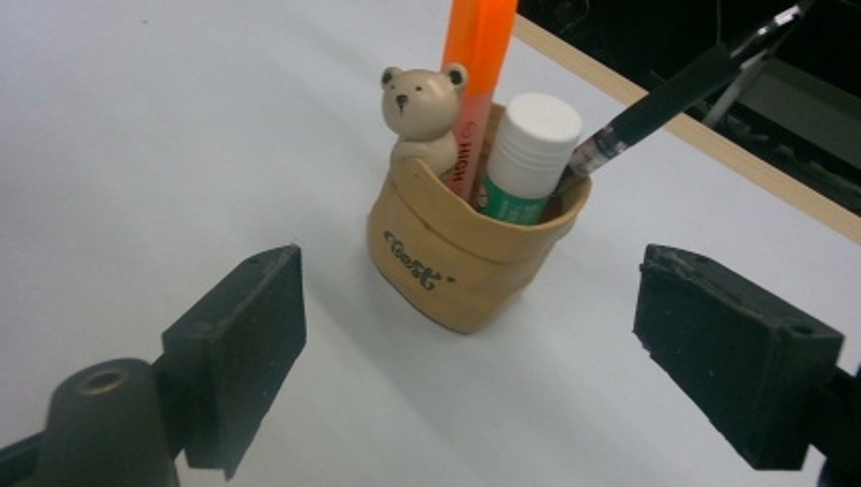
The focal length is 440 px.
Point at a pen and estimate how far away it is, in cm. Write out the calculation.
Position in the image: (713, 70)
Edge pixels: (670, 77), (689, 106)
Apparent span = √((689 - 670)² + (106 - 77)²) = 35 px
Physical span ≈ 1.1 cm
Depth = focal length × physical span / apparent span = 440 × 1.1 / 35 = 13.8 cm
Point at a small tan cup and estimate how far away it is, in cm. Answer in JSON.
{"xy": [457, 258], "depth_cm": 16.6}
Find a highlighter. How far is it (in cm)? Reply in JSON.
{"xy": [482, 45], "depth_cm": 16.0}
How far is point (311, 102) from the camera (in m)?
0.298
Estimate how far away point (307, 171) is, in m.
0.255
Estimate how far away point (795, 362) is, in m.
0.064
